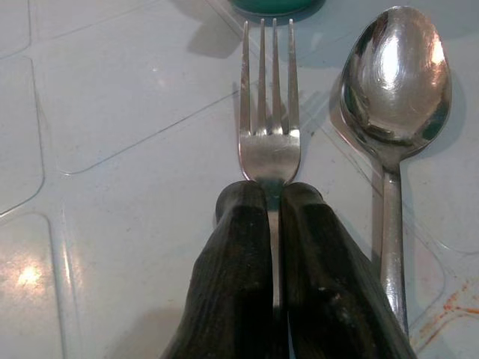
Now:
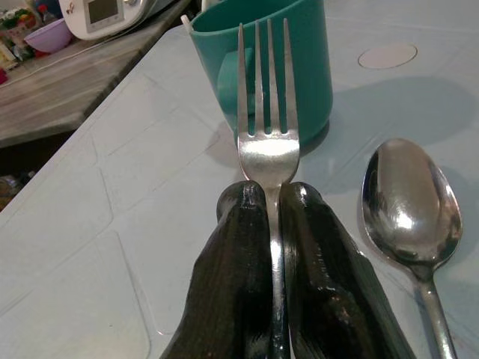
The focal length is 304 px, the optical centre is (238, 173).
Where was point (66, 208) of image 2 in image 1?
out of view
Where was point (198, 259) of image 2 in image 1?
on the gripper
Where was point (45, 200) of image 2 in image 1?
out of view
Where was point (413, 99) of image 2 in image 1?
out of view
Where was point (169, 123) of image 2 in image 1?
out of view
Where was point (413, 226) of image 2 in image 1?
[397, 103]
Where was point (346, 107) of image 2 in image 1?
out of view
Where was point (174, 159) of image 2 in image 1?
out of view
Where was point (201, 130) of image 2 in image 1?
out of view
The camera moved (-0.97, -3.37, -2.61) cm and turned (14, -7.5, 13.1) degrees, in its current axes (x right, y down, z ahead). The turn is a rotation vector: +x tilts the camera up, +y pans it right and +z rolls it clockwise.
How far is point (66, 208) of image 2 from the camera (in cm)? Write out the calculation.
Same point in image 1: out of view, so can't triangulate
Depth ≈ 25.5 cm
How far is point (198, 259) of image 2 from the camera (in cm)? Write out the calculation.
Same point in image 1: it moves with the camera, so can't triangulate
Depth ≈ 6.8 cm
